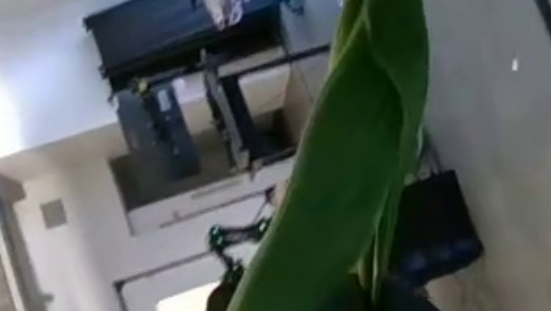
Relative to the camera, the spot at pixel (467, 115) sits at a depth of 2487 mm.
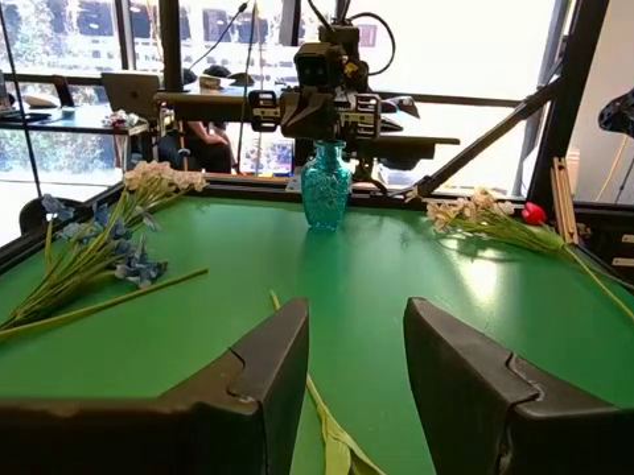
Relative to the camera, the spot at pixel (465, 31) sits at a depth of 3162 mm.
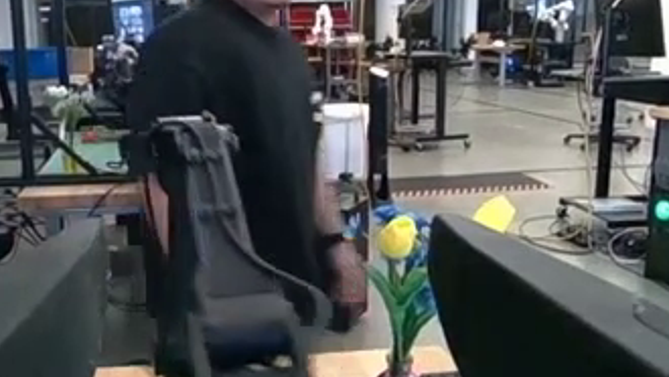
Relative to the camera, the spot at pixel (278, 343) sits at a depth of 492 mm.
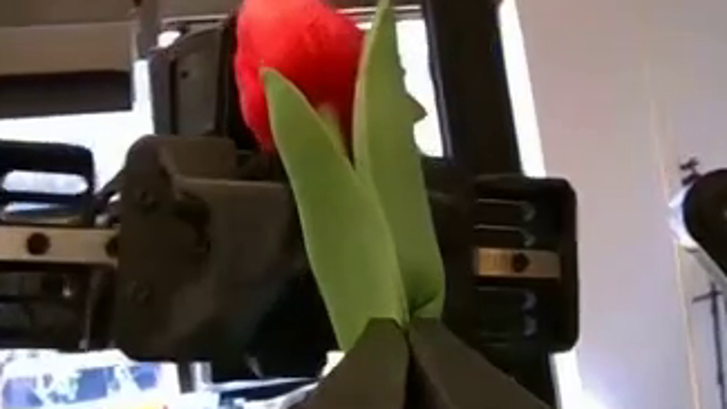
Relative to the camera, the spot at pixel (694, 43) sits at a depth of 3070 mm.
